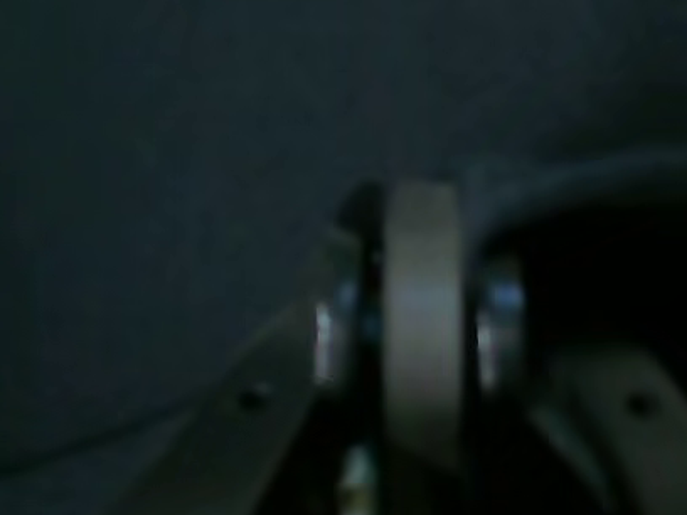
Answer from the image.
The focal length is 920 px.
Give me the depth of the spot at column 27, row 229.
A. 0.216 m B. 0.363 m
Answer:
B
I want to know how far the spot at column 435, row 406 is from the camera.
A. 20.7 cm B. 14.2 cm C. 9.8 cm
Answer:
C
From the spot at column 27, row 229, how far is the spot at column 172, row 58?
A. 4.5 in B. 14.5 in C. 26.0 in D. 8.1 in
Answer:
A
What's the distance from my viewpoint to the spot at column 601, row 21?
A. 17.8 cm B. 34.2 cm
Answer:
A
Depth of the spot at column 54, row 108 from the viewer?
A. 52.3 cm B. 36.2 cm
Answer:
B
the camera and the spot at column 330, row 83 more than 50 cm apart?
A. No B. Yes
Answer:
A
